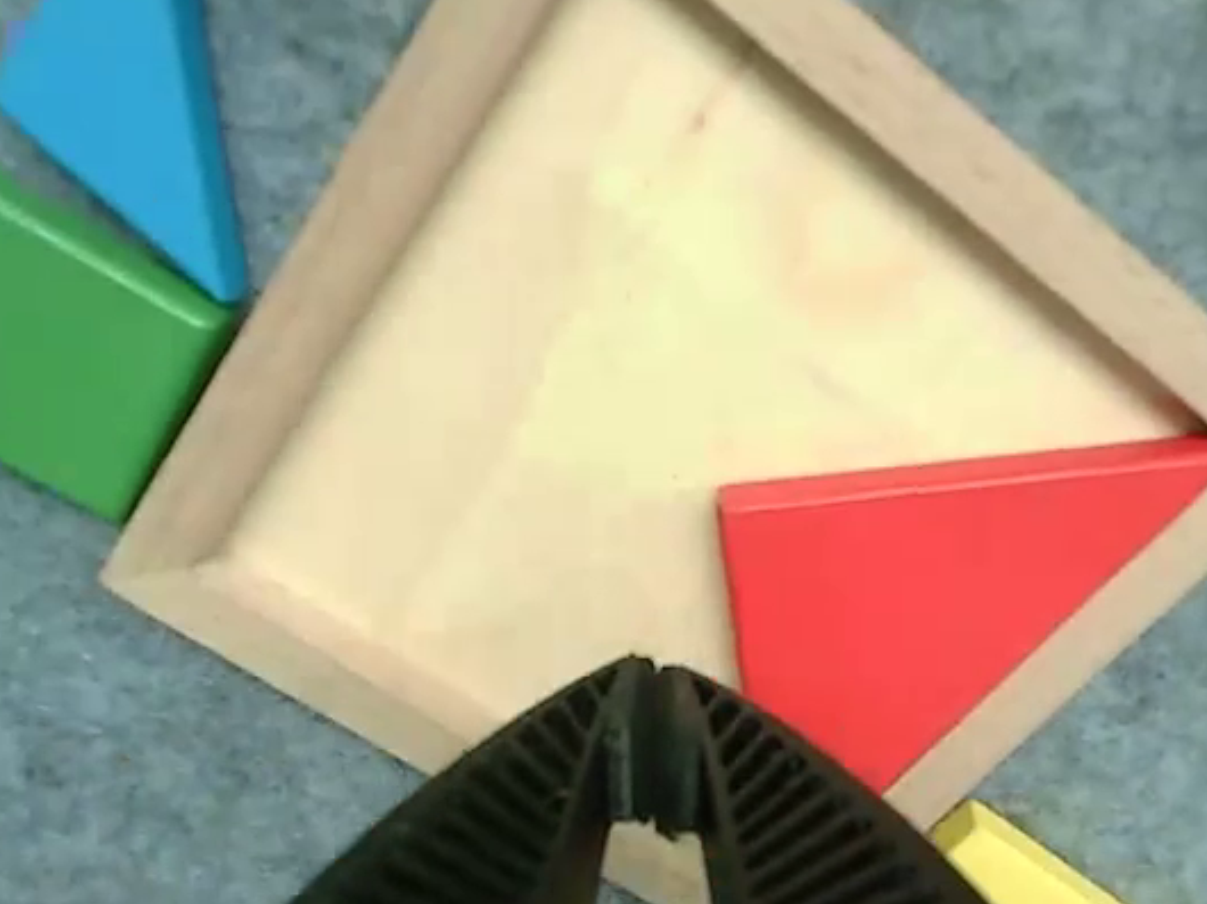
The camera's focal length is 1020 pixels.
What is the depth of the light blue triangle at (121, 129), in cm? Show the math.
Physical size ≈ 2.0 cm
Edge pixels: (39, 143), (216, 114)
Size in the image = sqrt((216 - 39)^2 + (143 - 114)^2) = 179 px
Distance from the camera = focal length * physical size / size in the image = 1020 * 2.0 / 179 = 11.4 cm
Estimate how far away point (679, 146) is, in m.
0.125
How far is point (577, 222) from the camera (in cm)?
12.9
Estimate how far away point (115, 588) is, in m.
0.143
